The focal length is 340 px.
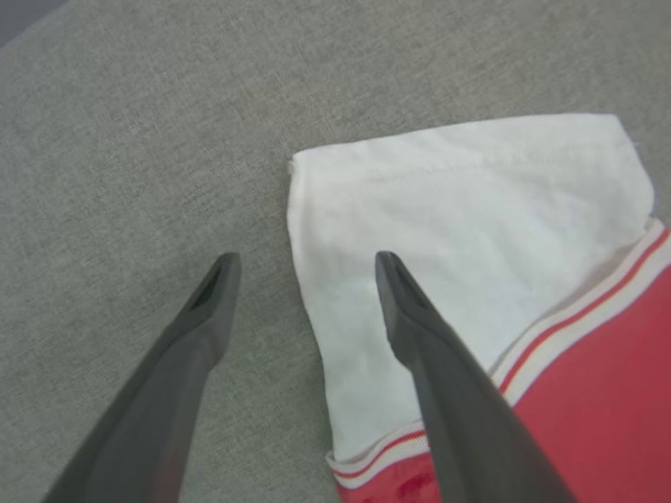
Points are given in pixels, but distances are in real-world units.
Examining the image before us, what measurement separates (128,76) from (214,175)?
54 millimetres

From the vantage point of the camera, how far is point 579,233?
0.472 ft

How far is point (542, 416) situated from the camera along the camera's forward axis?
0.15 meters

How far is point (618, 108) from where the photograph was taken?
5.64 inches

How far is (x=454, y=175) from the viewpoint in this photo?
0.13 metres

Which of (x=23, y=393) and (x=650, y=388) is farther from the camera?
(x=650, y=388)

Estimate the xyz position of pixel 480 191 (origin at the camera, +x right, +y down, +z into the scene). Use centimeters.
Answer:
(5.4, -2.3, 13.5)

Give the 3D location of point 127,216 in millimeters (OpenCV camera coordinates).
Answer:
(-81, -14, 123)

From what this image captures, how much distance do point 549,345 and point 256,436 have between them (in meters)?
0.12

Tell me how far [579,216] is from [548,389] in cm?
7.2

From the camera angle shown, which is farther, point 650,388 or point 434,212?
point 650,388

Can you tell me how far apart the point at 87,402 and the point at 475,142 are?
7.29 inches

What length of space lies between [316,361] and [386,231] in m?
0.06

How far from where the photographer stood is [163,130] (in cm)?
12.3

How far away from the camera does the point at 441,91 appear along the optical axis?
0.439ft

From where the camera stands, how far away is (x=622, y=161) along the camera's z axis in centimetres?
14.4

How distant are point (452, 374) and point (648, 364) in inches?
5.62

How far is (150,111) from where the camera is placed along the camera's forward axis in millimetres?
123

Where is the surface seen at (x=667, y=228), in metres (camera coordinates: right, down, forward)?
(0.138, -0.010, 0.151)

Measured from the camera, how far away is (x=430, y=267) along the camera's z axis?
0.14 meters
